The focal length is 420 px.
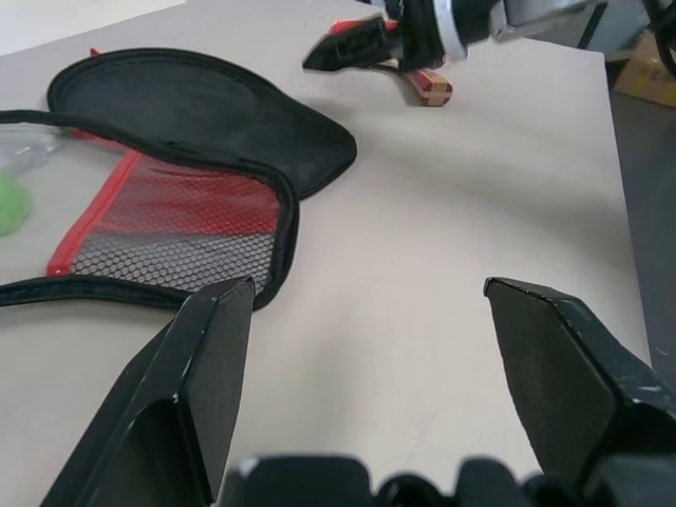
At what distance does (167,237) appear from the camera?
9.84 inches

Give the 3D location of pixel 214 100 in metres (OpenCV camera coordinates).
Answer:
(-0.113, -0.142, 0.382)

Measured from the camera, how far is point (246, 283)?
0.099m

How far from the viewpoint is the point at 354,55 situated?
1.132 ft

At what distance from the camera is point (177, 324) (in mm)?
71

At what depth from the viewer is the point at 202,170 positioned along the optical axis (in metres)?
0.294

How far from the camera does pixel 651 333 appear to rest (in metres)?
0.245

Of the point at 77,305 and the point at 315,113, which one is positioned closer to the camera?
the point at 77,305

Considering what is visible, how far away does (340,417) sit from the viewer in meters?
0.191

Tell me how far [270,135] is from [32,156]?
0.179 metres

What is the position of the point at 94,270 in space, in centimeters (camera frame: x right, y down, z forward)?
(-13.3, 0.9, 22.6)

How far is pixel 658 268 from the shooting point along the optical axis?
29.2 centimetres

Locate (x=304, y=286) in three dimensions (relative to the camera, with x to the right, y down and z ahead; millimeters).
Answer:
(-19, 19, 241)

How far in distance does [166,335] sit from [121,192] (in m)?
0.242

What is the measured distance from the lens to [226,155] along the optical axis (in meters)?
0.315

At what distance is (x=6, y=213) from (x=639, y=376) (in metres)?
0.312

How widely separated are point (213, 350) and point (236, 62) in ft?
1.560

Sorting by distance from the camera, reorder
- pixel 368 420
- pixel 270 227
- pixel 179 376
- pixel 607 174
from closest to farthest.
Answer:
pixel 179 376, pixel 368 420, pixel 270 227, pixel 607 174

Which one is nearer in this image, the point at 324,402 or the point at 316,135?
the point at 324,402

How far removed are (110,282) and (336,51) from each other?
0.259 meters

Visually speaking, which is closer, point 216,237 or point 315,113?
point 216,237

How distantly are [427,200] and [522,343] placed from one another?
24.0cm

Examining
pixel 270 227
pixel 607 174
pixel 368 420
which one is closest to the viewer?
pixel 368 420
